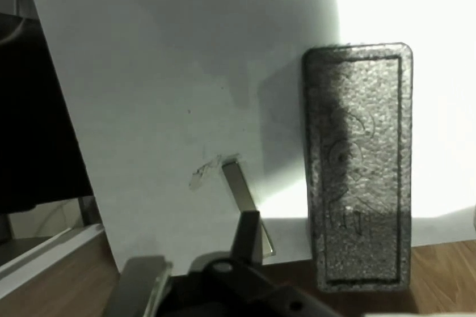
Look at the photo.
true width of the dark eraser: 5 centimetres
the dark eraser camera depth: 20 centimetres
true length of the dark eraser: 12 centimetres
